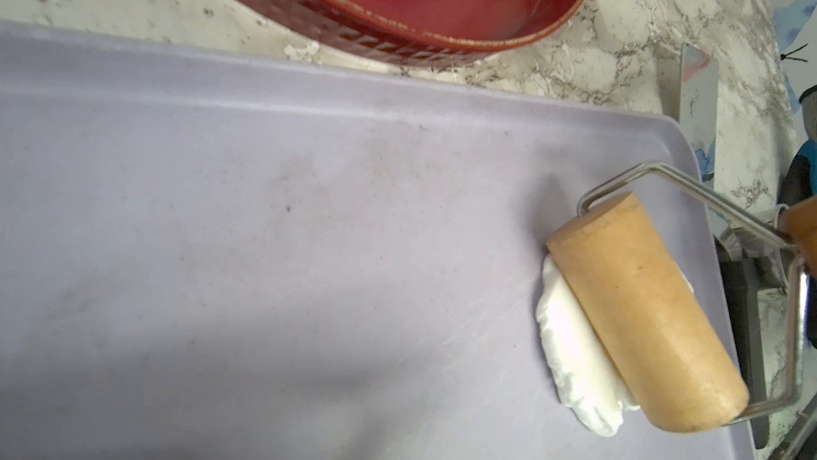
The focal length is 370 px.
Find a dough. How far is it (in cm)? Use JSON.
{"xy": [590, 385], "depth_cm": 17.2}
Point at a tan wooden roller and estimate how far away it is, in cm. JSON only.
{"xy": [608, 250], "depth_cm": 15.1}
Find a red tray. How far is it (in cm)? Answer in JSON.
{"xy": [417, 7], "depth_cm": 15.6}
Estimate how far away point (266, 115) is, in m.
0.12
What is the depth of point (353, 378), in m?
0.12
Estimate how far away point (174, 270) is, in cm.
10.0
